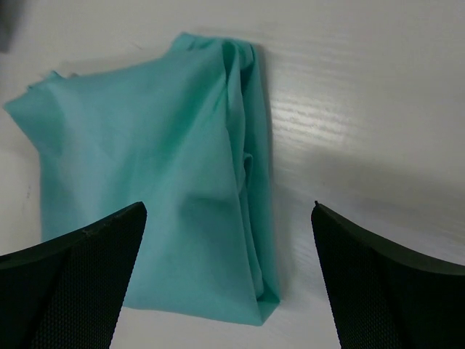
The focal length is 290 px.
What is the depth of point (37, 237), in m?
0.339
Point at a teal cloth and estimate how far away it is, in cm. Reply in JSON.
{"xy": [167, 132], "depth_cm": 17.5}
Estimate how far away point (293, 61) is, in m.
0.168
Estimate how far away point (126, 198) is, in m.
0.202
